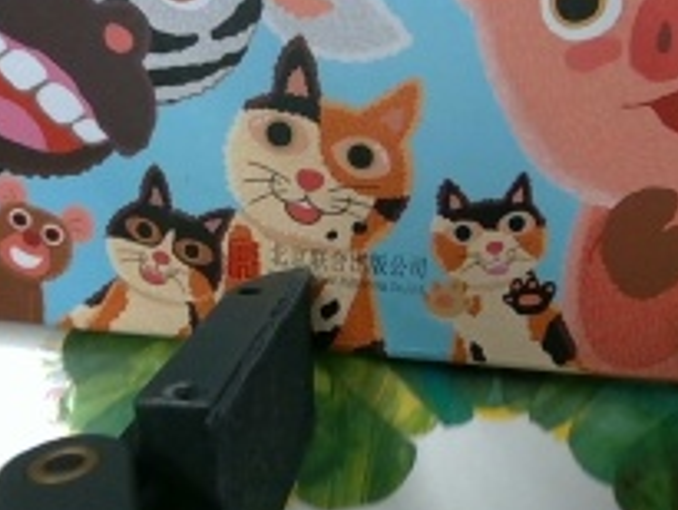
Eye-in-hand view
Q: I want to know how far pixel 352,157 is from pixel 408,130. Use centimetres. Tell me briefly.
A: The actual distance between pixel 352,157 and pixel 408,130 is close to 0.7cm.
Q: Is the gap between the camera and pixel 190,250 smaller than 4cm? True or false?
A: False.
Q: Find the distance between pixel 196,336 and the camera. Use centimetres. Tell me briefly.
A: From the viewpoint of this photo, pixel 196,336 is 7.6cm away.
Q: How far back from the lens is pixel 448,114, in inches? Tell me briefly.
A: The camera is separated from pixel 448,114 by 3.2in.
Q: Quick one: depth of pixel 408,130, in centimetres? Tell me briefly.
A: Pixel 408,130 is at a depth of 8.2cm.
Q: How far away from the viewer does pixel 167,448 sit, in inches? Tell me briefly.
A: The distance from the camera to pixel 167,448 is 2.6in.
